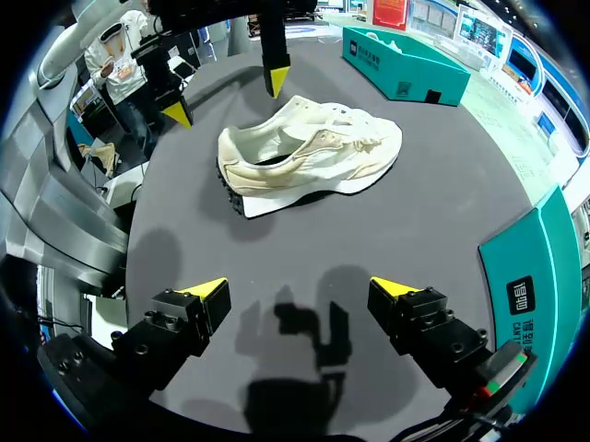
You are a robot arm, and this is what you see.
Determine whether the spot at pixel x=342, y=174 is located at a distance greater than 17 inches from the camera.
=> No
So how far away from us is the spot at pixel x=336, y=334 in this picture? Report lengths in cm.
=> 19.7 centimetres
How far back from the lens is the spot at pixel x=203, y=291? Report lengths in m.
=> 0.083 metres
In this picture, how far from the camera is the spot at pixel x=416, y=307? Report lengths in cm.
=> 6.3 centimetres
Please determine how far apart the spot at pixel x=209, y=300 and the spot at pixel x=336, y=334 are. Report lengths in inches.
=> 7.1 inches
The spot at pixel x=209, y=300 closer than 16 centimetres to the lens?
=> Yes
